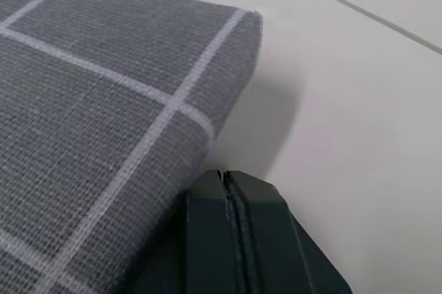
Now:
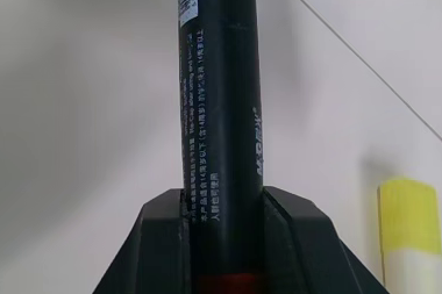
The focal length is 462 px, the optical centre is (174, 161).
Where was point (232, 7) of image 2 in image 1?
moved
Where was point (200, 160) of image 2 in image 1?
moved
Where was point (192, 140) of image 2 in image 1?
moved
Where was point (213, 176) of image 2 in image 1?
moved
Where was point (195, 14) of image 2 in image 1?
moved
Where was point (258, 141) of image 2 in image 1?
moved
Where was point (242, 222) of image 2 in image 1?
moved
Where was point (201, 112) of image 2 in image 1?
moved
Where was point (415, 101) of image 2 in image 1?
out of view
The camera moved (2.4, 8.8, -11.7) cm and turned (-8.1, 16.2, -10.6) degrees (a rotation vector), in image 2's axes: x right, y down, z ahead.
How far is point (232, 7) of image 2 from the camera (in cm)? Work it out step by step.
Match in image 1: it moved, so can't triangulate
Estimated depth ≈ 9.3 cm
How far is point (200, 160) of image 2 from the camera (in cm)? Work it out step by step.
Match in image 1: it moved, so can't triangulate
Estimated depth ≈ 9.0 cm
